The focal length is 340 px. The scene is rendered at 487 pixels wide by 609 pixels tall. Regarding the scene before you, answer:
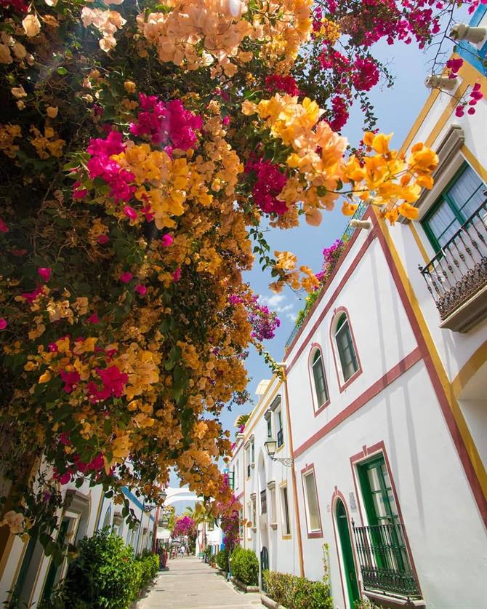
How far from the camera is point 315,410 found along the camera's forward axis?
26.9 feet

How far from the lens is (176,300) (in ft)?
7.72

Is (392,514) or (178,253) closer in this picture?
(178,253)

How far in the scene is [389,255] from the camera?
18.1ft

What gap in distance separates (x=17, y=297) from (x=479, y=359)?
13.5 ft

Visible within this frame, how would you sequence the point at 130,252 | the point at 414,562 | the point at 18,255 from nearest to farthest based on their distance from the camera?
1. the point at 130,252
2. the point at 18,255
3. the point at 414,562

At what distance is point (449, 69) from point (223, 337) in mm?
4713

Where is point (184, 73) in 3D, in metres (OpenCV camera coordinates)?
(-0.33, -1.31, 1.94)

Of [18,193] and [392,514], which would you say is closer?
[18,193]

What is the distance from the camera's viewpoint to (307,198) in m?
1.22

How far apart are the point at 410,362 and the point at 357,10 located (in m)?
4.18

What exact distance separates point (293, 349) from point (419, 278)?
5840mm

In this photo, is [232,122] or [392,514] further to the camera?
[392,514]

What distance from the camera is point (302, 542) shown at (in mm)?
8195

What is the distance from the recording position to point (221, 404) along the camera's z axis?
319 centimetres

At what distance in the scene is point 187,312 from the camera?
2400mm

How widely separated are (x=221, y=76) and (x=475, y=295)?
3161 mm

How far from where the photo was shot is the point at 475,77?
4188mm

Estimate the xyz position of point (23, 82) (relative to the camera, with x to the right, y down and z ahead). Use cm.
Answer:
(-121, -122, 188)

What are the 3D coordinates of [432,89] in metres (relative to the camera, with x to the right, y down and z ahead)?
(2.72, -3.08, 4.90)

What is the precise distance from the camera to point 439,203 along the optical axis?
15.5ft

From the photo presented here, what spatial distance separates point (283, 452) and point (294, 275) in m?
9.54

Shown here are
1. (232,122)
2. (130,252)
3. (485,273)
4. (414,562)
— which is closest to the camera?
(130,252)
